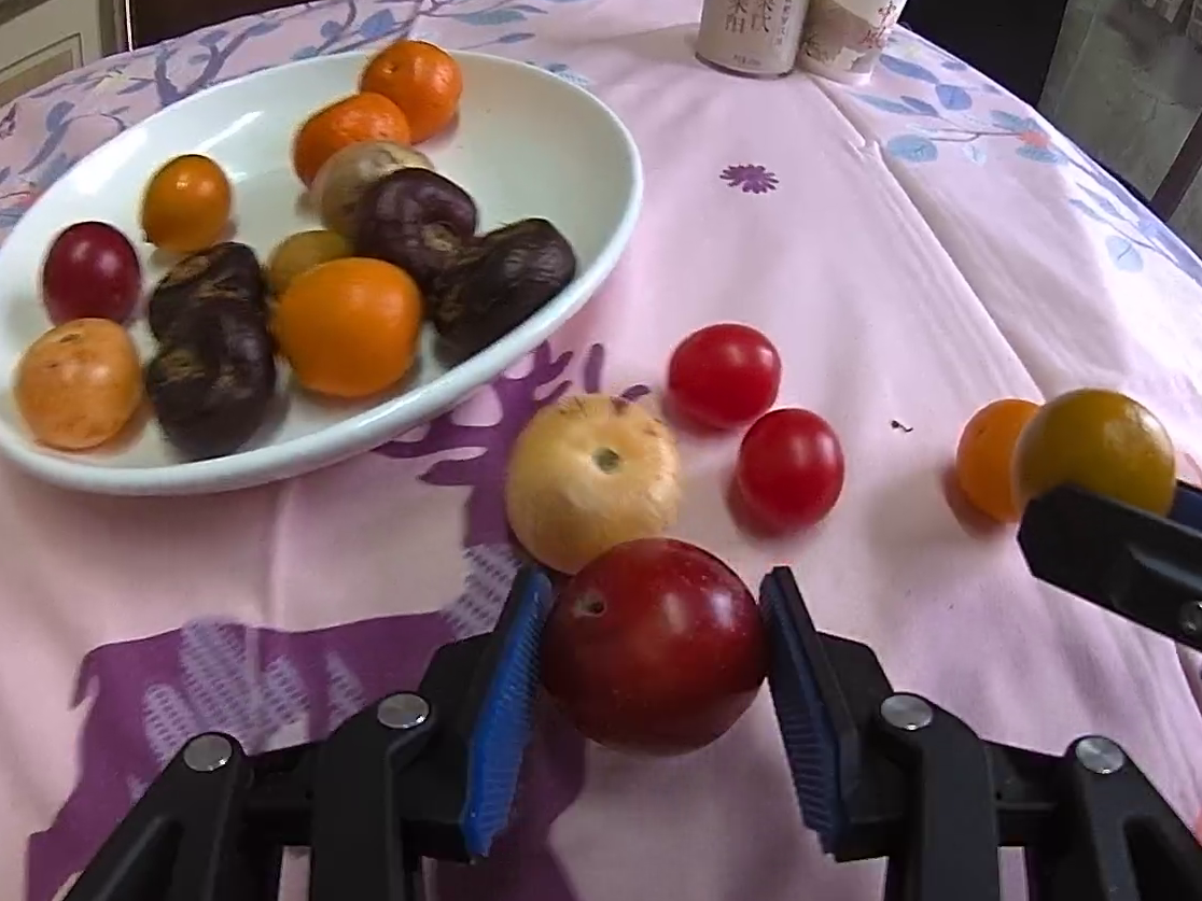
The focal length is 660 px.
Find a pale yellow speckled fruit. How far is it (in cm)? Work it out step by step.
Pixel: (592, 480)
Endpoints: (506, 510), (674, 442)
Size in the image = sqrt((674 - 506)^2 + (510 - 442)^2) = 181 px
Real size: about 4.0 cm
Depth = focal length * real size / size in the image = 660 * 4.0 / 181 = 14.6 cm
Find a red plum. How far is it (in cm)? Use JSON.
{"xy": [657, 647], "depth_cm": 10.0}
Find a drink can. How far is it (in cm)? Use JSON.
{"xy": [754, 1], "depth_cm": 33.1}
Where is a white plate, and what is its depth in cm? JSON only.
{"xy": [544, 146], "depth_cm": 24.6}
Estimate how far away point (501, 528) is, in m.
0.159
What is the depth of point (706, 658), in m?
0.101
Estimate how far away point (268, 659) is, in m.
0.128
